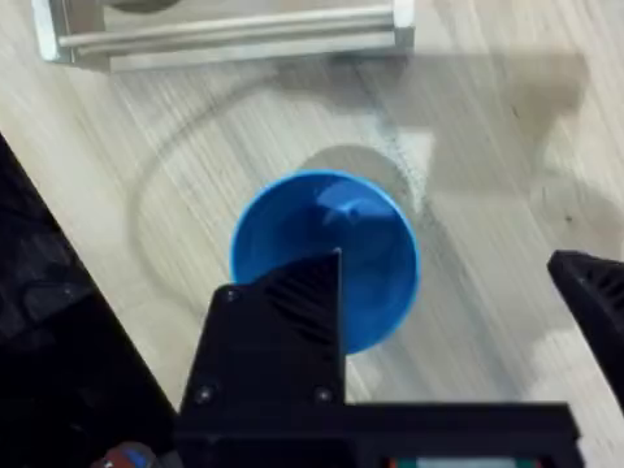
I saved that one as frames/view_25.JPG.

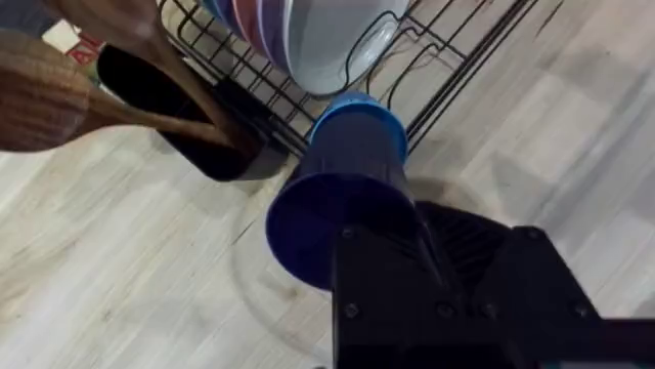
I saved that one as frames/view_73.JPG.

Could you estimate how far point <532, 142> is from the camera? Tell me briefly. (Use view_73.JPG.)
Depth: 0.390m.
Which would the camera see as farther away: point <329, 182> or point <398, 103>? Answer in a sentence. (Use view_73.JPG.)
Point <398, 103> is more distant.
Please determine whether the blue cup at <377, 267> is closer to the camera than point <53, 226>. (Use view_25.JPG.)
Yes
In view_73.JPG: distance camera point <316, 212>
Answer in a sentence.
The depth is 0.186m.
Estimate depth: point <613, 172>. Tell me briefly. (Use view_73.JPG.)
Approximately 0.383m.
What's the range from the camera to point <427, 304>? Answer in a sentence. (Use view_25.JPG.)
I'd estimate 0.284m.
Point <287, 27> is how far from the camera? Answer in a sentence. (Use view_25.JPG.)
The depth is 0.229m.
